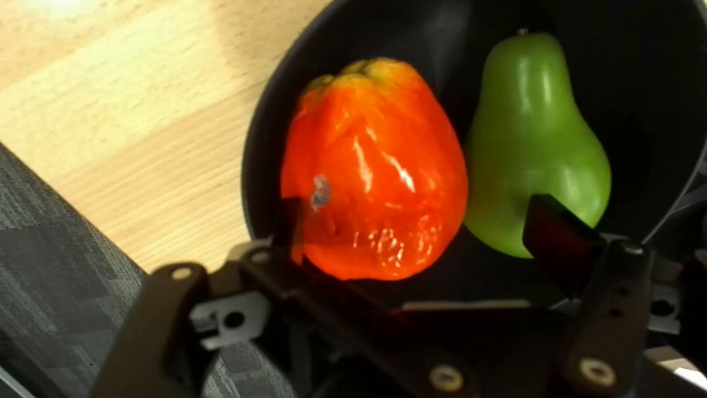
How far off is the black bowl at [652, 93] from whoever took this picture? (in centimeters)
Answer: 16.1
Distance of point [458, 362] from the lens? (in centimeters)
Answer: 7.0
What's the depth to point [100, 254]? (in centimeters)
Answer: 129.1
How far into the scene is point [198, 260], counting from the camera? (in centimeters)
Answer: 24.1
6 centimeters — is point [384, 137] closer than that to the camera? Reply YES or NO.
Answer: NO
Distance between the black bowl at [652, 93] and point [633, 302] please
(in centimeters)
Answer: 11.5
